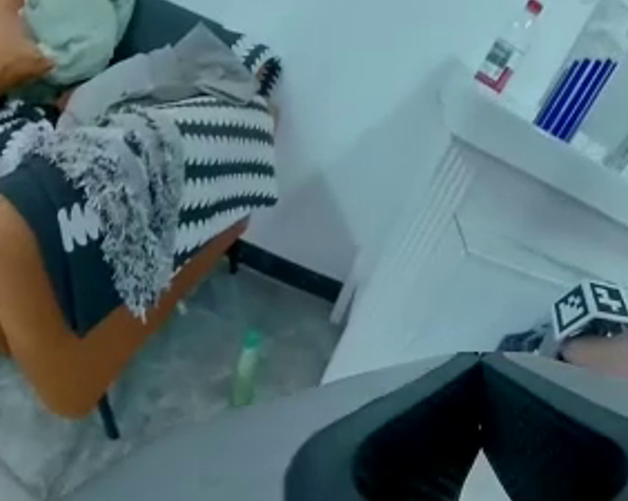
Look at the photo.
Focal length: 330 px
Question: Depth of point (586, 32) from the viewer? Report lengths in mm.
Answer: 251mm

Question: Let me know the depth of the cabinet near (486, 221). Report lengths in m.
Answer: 0.362m

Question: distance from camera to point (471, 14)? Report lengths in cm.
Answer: 57.8cm

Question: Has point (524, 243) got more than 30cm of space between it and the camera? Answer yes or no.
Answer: Yes

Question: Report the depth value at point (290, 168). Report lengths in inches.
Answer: 36.6in

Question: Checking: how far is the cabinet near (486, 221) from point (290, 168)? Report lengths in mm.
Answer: 655mm

